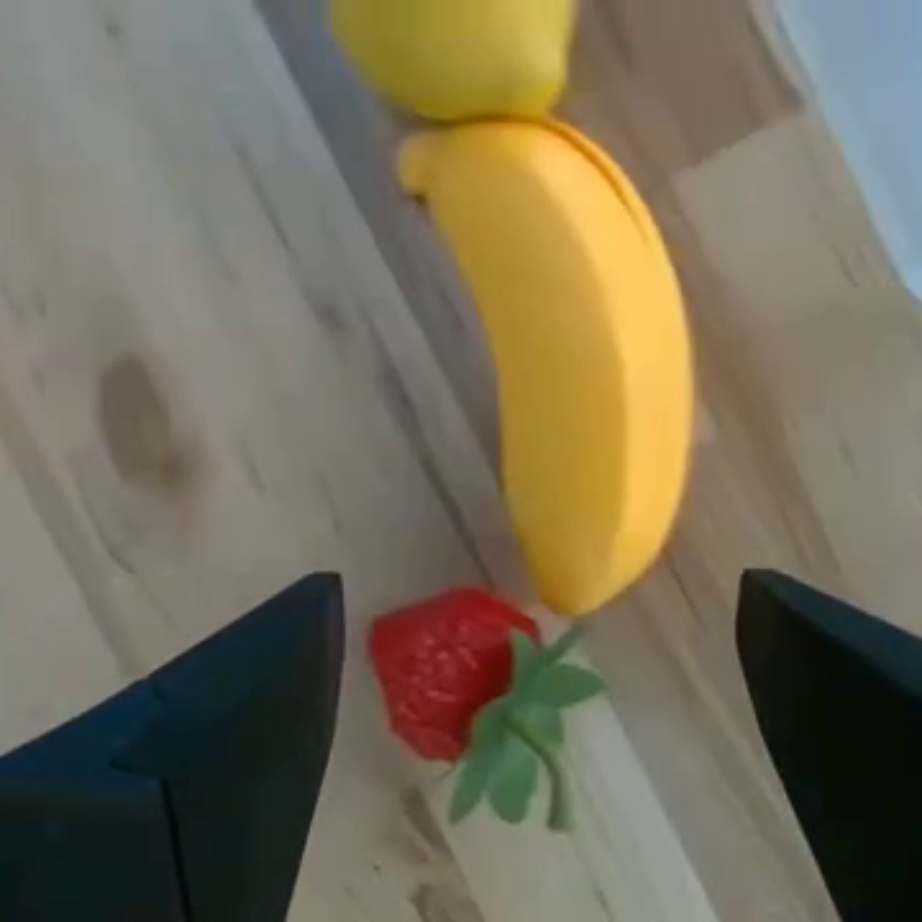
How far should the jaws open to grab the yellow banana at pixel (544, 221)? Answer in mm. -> It measures about 33 mm.
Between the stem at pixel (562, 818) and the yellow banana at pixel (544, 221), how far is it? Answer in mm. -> Somewhere around 117 mm.
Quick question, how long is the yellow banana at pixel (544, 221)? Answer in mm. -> Approximately 83 mm.
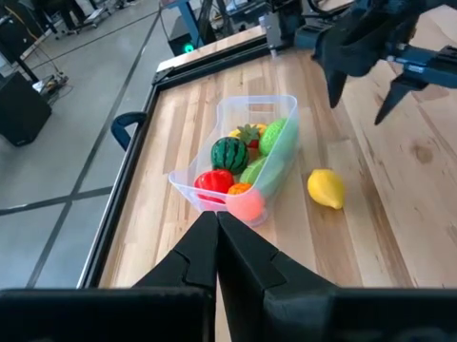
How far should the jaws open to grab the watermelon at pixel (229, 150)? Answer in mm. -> It measures about 57 mm.
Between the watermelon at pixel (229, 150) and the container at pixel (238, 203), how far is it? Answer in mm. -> Somewhere around 95 mm.
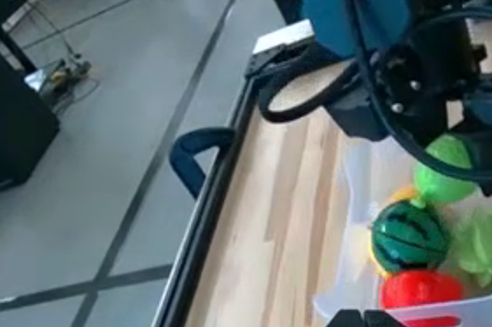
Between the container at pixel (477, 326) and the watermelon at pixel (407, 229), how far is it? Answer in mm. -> Somewhere around 89 mm.
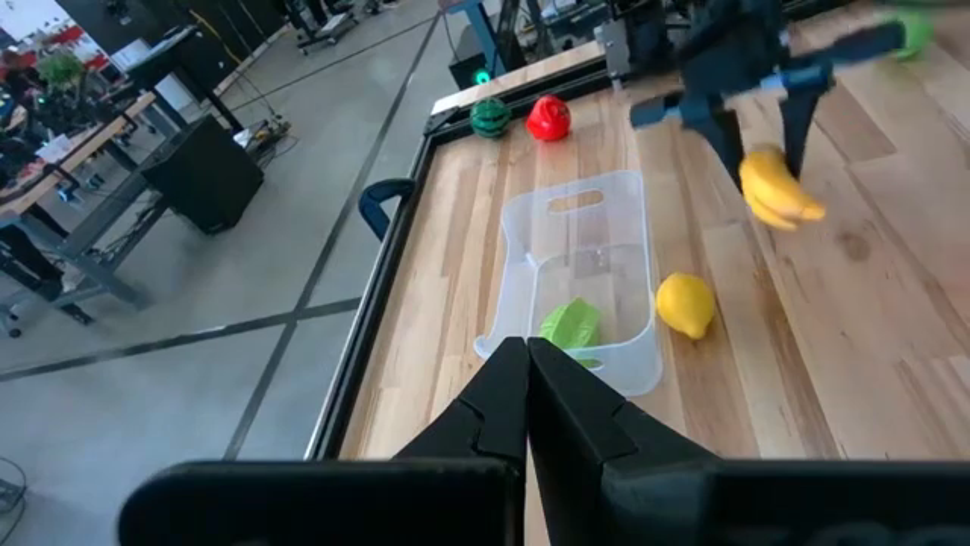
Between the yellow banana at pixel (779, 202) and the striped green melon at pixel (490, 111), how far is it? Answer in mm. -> Somewhere around 508 mm.
